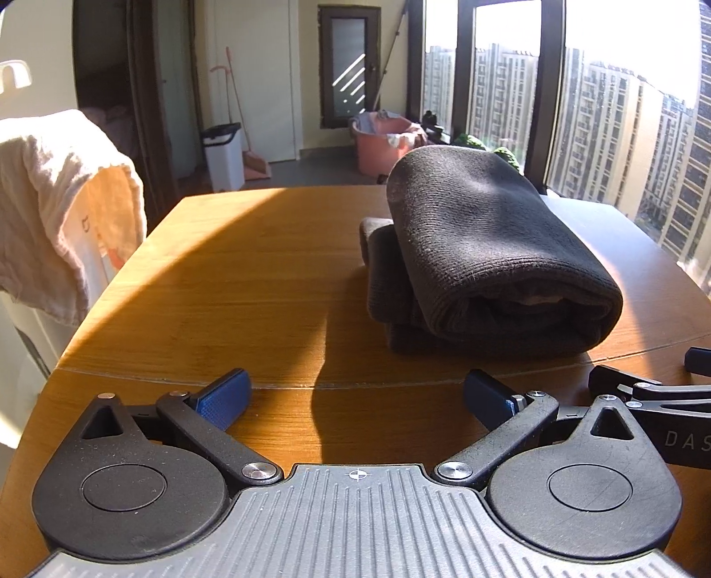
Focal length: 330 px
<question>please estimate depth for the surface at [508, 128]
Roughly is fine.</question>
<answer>about 138 cm</answer>
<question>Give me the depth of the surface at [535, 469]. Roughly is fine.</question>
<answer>about 5 cm</answer>
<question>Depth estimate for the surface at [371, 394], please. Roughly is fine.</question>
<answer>about 16 cm</answer>
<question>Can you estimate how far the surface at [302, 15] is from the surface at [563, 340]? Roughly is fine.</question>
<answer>about 252 cm</answer>
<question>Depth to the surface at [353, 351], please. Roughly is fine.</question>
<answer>about 18 cm</answer>
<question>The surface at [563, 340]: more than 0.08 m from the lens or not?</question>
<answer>yes</answer>
